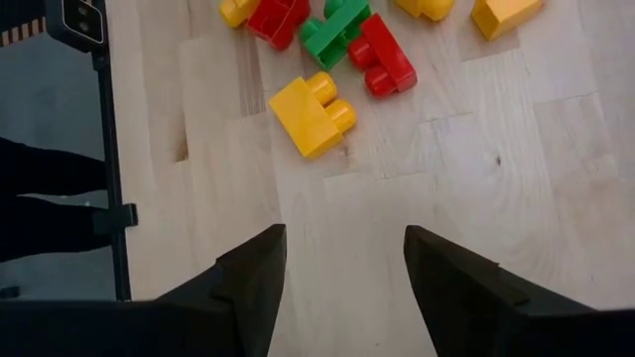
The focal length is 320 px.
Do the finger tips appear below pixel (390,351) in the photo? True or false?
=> false
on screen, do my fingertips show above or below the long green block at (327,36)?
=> below
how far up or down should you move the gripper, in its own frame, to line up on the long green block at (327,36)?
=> 76 millimeters up
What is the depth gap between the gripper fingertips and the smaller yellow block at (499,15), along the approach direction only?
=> 181 millimeters
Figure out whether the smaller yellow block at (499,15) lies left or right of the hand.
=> right
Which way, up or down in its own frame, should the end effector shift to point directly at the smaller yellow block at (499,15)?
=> up
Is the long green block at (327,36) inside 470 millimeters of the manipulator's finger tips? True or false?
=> true
